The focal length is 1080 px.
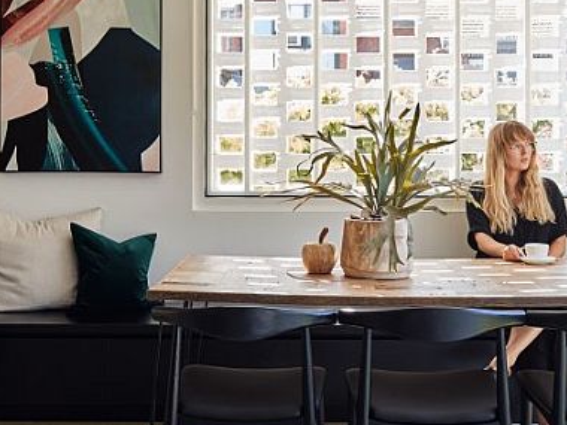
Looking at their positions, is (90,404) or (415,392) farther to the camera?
(90,404)

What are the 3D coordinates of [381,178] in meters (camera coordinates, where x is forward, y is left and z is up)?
(3.81, -0.35, 0.12)

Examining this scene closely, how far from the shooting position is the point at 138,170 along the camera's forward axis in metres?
5.80

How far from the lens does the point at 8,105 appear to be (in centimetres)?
579

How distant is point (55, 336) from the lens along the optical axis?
5.16 metres

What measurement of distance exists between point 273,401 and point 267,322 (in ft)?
1.05

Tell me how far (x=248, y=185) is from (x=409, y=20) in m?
1.26

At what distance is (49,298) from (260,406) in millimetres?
2338

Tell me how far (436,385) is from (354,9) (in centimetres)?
278

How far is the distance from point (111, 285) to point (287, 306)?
2164mm

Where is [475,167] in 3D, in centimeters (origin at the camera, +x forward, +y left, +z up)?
(583, -105, 24)

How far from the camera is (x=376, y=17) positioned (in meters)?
5.82

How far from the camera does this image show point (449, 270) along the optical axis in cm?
417

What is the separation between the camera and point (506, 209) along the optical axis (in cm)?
501

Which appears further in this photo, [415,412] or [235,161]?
[235,161]

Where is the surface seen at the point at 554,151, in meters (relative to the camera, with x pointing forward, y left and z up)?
(5.78, -1.47, 0.33)

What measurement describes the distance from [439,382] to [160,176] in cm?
261

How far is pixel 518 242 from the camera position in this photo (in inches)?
201

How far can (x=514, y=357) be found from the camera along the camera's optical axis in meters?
4.77

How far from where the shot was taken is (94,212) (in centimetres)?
576

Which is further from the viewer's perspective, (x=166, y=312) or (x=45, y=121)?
(x=45, y=121)
